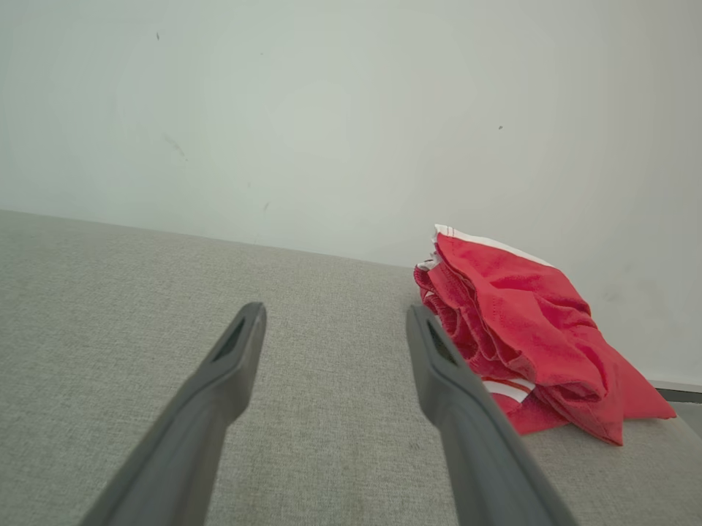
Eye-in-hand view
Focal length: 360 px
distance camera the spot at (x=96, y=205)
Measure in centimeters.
63.9 cm
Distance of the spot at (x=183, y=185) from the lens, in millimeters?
627 mm
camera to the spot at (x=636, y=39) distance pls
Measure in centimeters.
55.3 cm
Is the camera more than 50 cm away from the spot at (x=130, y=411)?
nope
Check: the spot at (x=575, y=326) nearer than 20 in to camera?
yep
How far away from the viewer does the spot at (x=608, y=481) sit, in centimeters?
24.0 cm
